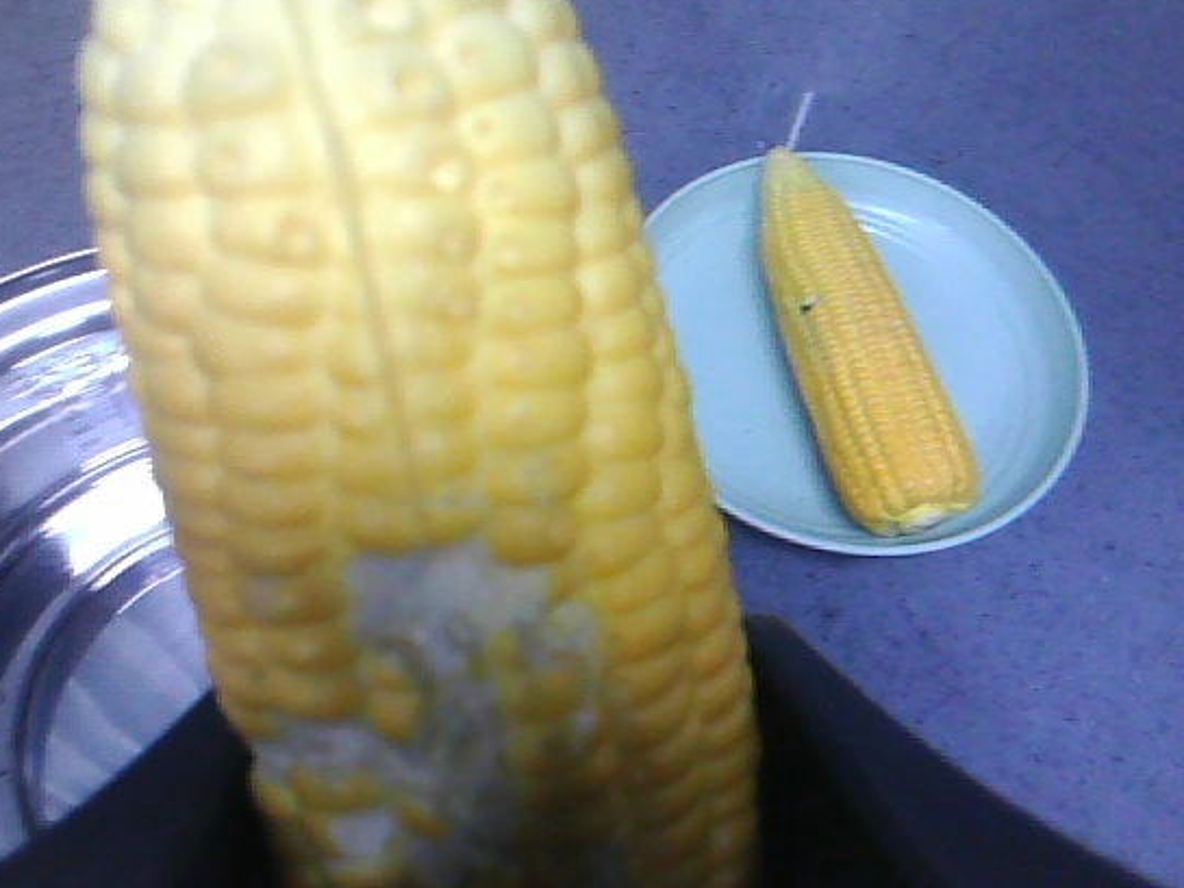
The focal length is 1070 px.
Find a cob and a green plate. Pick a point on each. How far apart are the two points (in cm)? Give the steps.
Cob: pixel (407, 383), depth: about 7.6 cm
Green plate: pixel (991, 313), depth: about 47.6 cm
Offset across the image: about 22.1 cm
Depth offset = 47.6 - 7.6 = 40.0 cm
Total distance = sqrt(offset across the image^2 + depth offset^2) = sqrt(22.1^2 + 40.0^2) = 45.7 cm
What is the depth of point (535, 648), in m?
0.08
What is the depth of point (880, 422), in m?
0.41
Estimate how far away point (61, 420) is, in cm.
34.0
